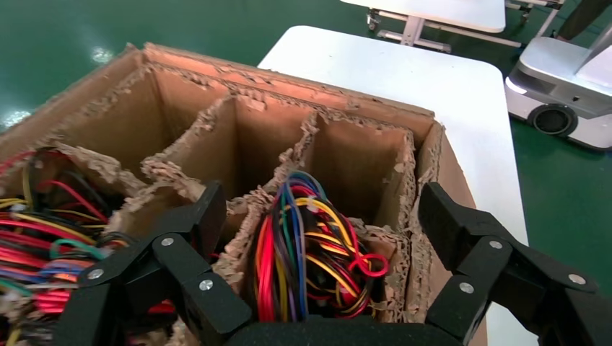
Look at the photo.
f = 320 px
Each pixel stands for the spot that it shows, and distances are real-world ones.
Going straight from the spot at (64, 60) to the spot at (80, 241) covers 2.310 meters.
From the lens, the spot at (80, 241) is about 0.165 meters away.
The distance of the spot at (231, 274) from the spot at (499, 259) is about 0.123 meters.
